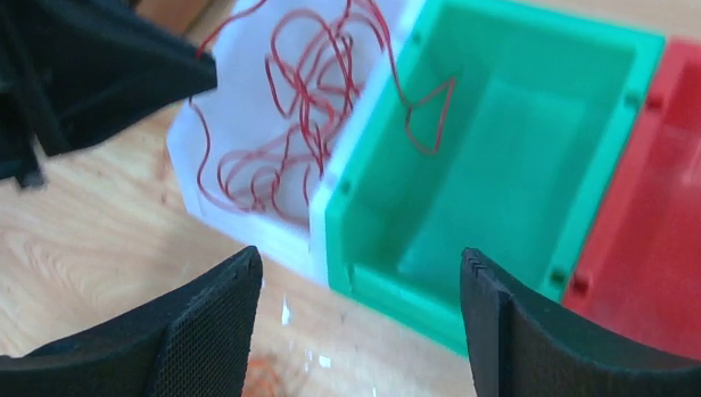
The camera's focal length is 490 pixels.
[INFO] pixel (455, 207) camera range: 31 cm.
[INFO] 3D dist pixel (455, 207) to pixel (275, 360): 16 cm.
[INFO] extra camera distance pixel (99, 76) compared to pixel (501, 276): 10 cm.
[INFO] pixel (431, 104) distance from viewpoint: 30 cm.
